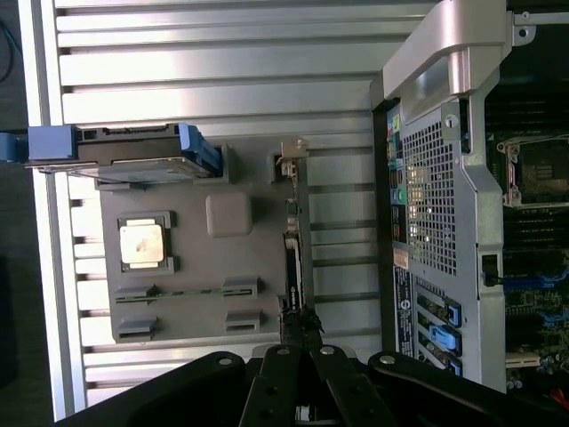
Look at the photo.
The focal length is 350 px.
> What's the z-distance of the point at (393, 124) from the camera? Tell me briefly.
34.2 centimetres from the camera.
> What's the z-distance of the gpu located at (293, 239) from the camera? Tell me briefly.
30.1 centimetres from the camera.
> What's the z-distance of the holder located at (204, 302) from the camera? Tell me briefly.
37.1 centimetres from the camera.
> What's the z-distance of the case wall located at (440, 177) from the camera? Tell me briefly.
25.8 centimetres from the camera.
> What's the z-distance of the point at (112, 379) from the camera? Tell me briefly.
38.1 centimetres from the camera.
> What's the z-distance of the point at (522, 205) from the camera? Tell me briefly.
36.5 centimetres from the camera.
> From where this photo was taken, how far away is the point at (402, 215)? Tell me briefly.
33.4 centimetres, roughly.
> Depth of the point at (512, 34) from the viewer? Tell me briefly.
Its depth is about 21.2 centimetres.
